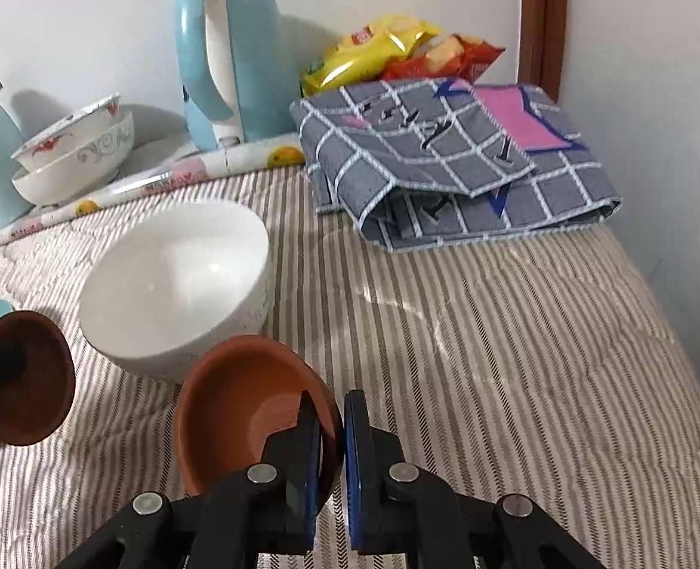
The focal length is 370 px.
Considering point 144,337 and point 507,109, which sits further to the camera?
point 507,109

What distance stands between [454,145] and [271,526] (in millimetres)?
308

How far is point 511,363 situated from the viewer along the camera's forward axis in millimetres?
198

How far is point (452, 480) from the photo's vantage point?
6.13 inches

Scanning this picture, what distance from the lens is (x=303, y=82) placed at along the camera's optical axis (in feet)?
1.266

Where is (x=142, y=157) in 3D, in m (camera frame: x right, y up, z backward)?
(-0.293, 0.187, -0.442)

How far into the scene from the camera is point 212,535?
2.04 inches

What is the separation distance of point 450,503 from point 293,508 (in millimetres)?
33

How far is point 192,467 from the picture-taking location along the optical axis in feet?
0.352

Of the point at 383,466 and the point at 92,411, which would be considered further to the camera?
the point at 92,411

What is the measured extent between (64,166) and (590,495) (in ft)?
1.790

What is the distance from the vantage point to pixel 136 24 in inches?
14.05

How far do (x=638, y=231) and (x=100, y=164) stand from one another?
2.173 feet

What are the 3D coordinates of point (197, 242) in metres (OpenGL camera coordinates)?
(-0.102, 0.029, -0.232)

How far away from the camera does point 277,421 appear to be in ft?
0.444

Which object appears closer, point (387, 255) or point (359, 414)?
point (359, 414)

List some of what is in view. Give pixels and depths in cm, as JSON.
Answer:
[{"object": "orange-brown bowl", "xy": [248, 397], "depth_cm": 13.5}, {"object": "folded checked cloth", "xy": [457, 164], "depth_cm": 28.5}]

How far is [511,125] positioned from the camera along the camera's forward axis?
0.290 metres
